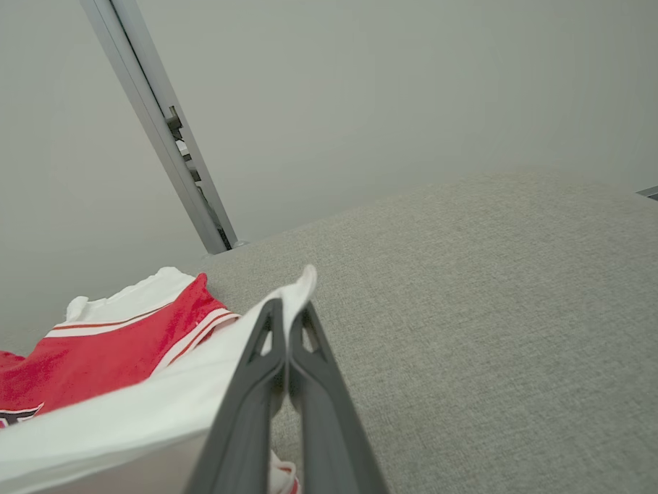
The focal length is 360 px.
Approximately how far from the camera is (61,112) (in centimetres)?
47.8

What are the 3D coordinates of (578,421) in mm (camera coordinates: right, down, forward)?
(107, 76, 167)

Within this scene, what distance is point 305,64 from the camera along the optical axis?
0.538m

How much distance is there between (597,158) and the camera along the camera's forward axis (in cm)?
72.7

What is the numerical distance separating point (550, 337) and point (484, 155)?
53.7 cm

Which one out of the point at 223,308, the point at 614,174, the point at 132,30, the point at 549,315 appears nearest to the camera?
the point at 549,315

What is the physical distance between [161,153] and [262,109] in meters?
0.176

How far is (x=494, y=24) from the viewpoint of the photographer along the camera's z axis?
568mm

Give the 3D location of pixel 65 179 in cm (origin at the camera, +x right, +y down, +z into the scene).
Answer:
(-42.0, -10.7, 52.1)

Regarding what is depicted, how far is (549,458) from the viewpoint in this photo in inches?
6.18

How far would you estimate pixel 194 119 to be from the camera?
540 millimetres

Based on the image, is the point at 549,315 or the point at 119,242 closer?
the point at 549,315

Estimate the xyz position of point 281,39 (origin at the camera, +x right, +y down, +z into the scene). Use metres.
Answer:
(-0.068, -0.302, 0.515)

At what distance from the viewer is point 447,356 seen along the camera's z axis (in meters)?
0.206

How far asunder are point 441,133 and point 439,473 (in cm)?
57.8

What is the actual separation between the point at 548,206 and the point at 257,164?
16.55 inches

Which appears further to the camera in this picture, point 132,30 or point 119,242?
point 119,242

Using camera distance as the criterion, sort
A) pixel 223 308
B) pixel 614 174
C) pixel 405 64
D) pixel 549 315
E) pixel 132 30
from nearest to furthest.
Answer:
pixel 549 315 → pixel 223 308 → pixel 132 30 → pixel 405 64 → pixel 614 174

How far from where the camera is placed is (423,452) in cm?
16.5

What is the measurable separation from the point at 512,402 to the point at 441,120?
1.768ft

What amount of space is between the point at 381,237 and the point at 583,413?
0.627 ft

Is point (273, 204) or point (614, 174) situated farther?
point (614, 174)

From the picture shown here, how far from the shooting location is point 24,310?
602mm
